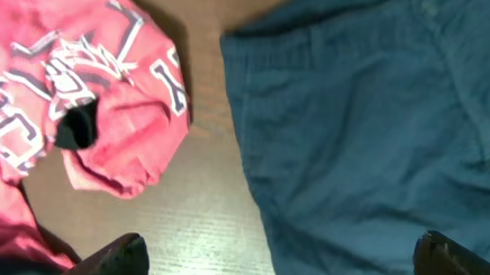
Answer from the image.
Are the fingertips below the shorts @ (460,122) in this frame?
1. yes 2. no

1

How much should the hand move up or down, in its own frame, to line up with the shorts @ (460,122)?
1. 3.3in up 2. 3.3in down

2

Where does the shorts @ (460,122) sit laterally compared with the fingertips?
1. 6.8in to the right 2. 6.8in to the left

1

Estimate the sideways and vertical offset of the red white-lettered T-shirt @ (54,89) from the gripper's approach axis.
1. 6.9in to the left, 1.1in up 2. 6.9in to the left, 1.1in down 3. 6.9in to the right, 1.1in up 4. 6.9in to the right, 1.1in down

2

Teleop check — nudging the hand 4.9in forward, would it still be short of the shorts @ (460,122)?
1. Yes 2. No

1

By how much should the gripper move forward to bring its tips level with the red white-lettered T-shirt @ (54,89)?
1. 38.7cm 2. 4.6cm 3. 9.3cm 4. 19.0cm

4

